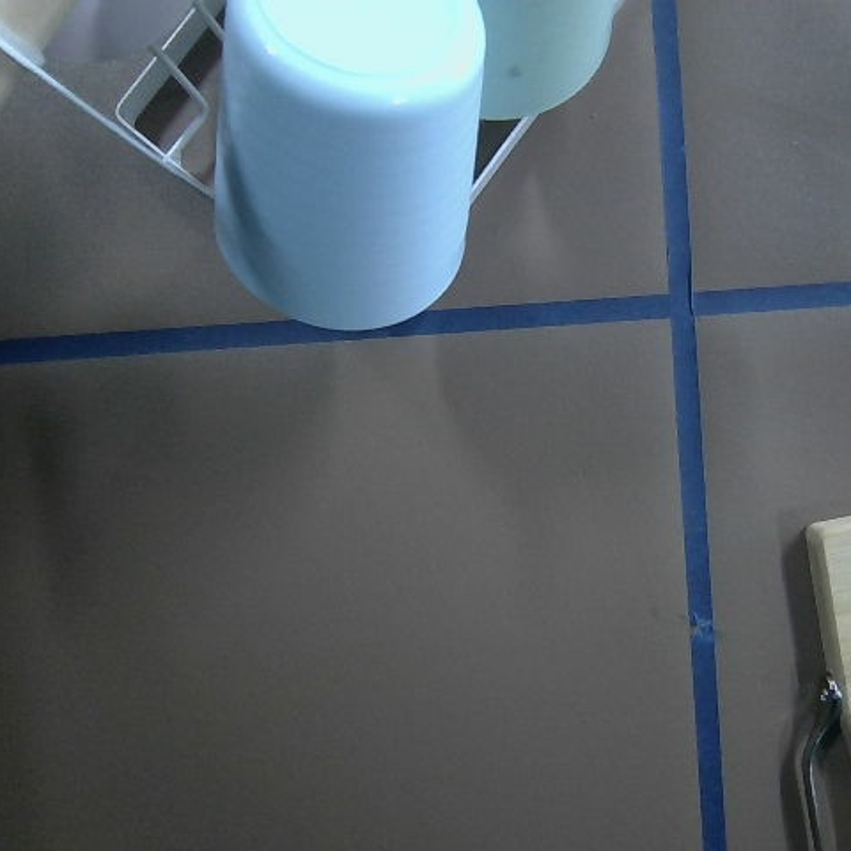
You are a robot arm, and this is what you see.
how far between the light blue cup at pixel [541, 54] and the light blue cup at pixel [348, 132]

75 millimetres.

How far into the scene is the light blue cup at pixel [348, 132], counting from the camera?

183 millimetres.

